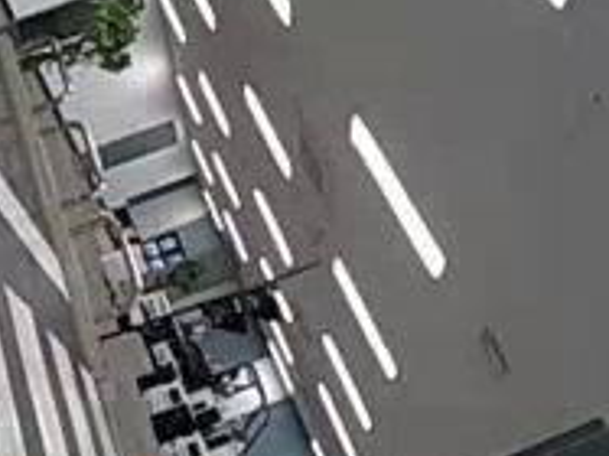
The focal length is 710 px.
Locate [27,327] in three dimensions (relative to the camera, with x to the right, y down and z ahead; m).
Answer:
(-1.924, 0.698, 4.690)

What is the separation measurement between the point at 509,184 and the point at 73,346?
13.735 feet

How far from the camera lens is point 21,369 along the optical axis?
4104 mm

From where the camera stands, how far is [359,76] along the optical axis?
480.4 cm

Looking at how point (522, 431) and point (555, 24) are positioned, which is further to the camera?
point (522, 431)

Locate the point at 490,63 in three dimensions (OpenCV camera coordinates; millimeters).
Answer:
(799, -732, 3323)

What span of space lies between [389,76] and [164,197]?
416.1cm

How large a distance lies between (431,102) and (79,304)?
4.280 meters

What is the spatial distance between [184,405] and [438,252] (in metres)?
5.322

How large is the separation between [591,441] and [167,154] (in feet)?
21.704

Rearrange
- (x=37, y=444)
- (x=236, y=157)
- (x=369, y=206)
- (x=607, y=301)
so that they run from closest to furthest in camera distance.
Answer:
1. (x=607, y=301)
2. (x=37, y=444)
3. (x=369, y=206)
4. (x=236, y=157)

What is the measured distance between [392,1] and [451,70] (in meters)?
0.598

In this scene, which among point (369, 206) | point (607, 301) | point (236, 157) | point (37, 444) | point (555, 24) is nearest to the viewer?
point (555, 24)

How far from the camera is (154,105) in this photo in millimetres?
7674

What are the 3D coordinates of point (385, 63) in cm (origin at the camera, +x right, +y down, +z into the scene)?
(46.3, -98.5, 437.1)

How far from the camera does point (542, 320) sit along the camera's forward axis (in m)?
3.809

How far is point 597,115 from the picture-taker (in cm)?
279.6

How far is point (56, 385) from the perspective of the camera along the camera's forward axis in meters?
4.874

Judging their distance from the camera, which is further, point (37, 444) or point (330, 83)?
point (330, 83)

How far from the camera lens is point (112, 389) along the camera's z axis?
270.19 inches

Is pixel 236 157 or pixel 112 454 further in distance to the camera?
pixel 236 157

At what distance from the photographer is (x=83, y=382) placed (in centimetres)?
600.5

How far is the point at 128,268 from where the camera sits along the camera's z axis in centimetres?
764.5
